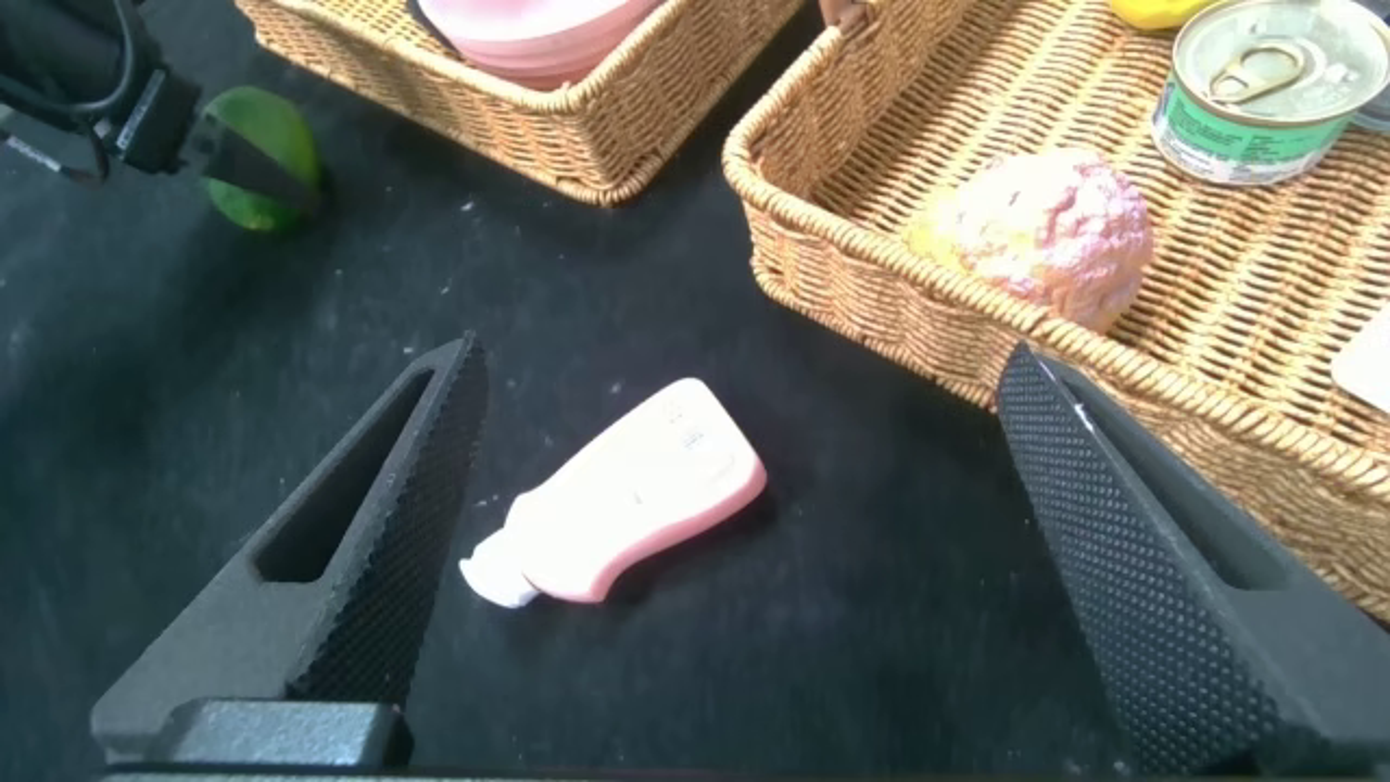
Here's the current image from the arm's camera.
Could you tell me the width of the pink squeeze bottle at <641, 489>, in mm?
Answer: Just about 47 mm.
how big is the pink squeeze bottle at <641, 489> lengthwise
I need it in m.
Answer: Approximately 0.111 m.
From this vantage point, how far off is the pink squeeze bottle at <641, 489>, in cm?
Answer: It's 25.4 cm away.
